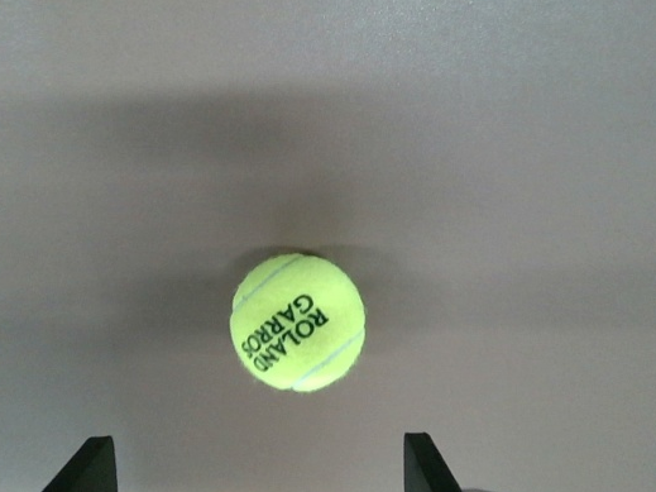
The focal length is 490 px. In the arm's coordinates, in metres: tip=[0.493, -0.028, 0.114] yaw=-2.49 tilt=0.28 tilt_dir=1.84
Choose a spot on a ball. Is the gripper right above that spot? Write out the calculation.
Ball: at (297, 321)
Where the gripper would land: (281, 345)
Gap right in the image ≈ 0.006 m
Gap up in the image ≈ 0.010 m
Image right, in the arm's axes = (cos(yaw), sin(yaw)) = (cos(-2.49), sin(-2.49)) = (-0.795, -0.606)
Image up, in the arm's axes = (-sin(yaw), cos(yaw)) = (0.606, -0.795)
Move = gap right × image right + gap up × image up = 0.006 × (-0.795, -0.606) + 0.010 × (0.606, -0.795) = (0.001, -0.012) m
Goal = tip + move = (0.493, -0.028) + (0.001, -0.012) = (0.494, -0.040) m
Distance to move = √(0.001² + (-0.012)²) = 0.012 m
Lined up (within 0.02 m)? 0.012 < 0.02, so yes
